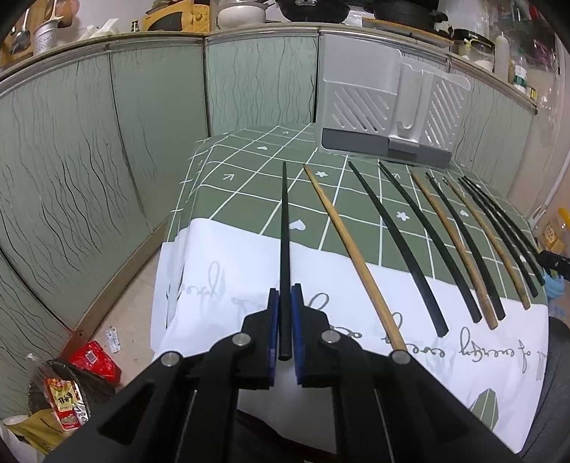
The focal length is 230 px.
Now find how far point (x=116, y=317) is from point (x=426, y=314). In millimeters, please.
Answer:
801 mm
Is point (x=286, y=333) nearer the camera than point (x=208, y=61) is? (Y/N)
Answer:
Y
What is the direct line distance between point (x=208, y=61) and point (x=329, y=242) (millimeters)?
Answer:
923 mm
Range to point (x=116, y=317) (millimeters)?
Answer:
549 mm
